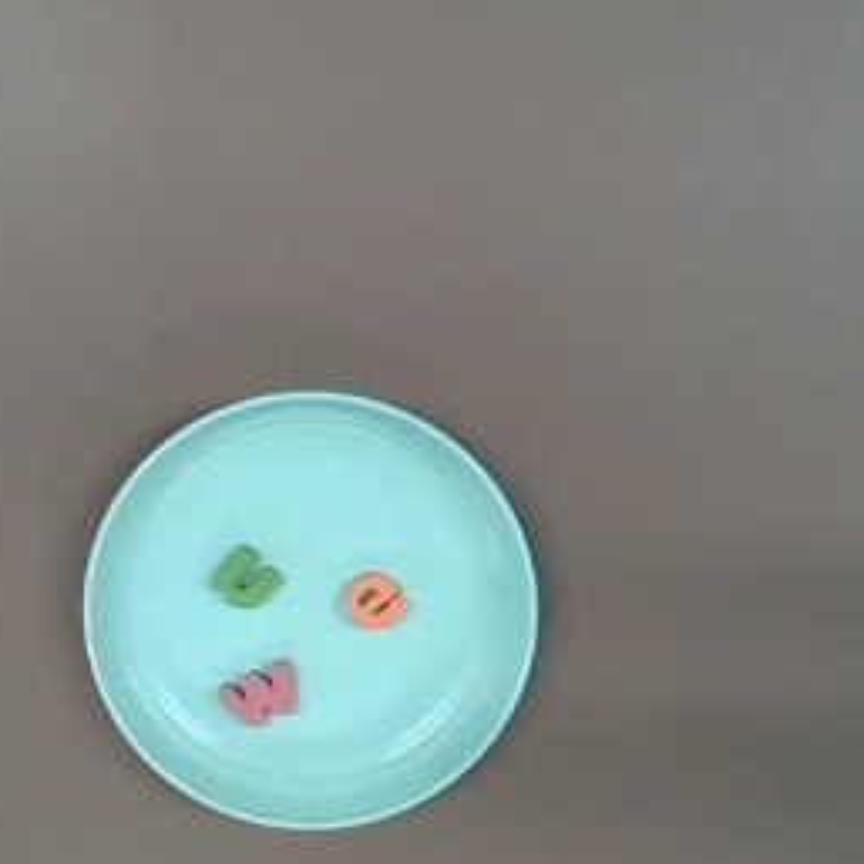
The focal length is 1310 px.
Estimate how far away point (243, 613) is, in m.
0.59
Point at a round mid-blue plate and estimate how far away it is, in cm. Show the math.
Position in the image: (331, 485)
Opposite edges: (85, 611), (536, 611)
Span in pixels = 536 - 85 = 451 px
True span ~ 19.6 cm
Depth = focal length * true span / span in pixels = 1310 * 19.6 / 451 = 56.9 cm
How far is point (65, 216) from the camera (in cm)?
56.5
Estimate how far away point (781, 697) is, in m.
0.59
